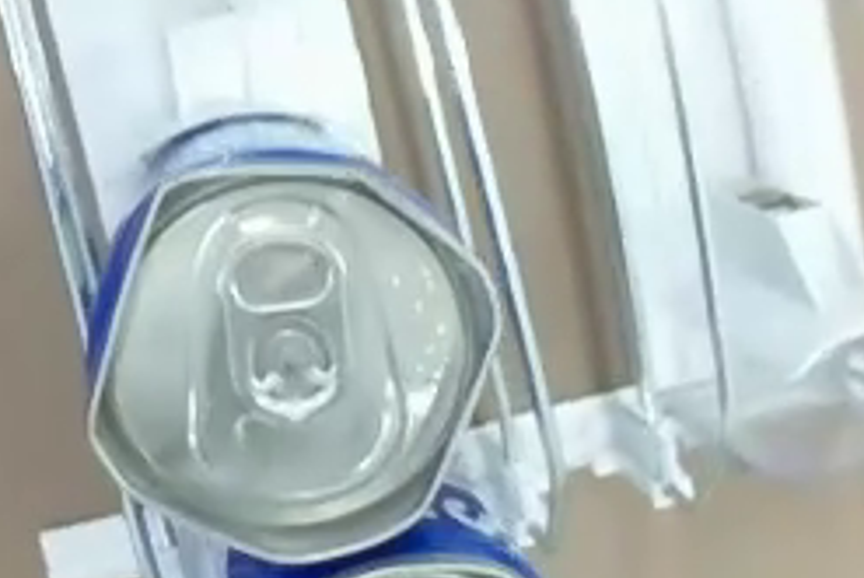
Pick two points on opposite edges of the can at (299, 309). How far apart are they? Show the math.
Real span ≈ 5.1 cm
Endpoints: (201, 528), (367, 161)
Span in pixels = √((367 - 201)² + (528 - 161)²) = 403 px
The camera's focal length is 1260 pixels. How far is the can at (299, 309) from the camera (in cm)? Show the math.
Distance from the camera = focal length · real span / span in pixels = 1260 · 5.1 / 403 = 15.9 cm
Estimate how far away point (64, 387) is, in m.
0.301
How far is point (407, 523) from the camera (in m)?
0.163
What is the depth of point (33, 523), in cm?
31.0
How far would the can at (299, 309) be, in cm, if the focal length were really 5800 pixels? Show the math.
Distance from the camera = focal length · real span / span in pixels = 5800 · 5.1 / 403 = 73.4 cm
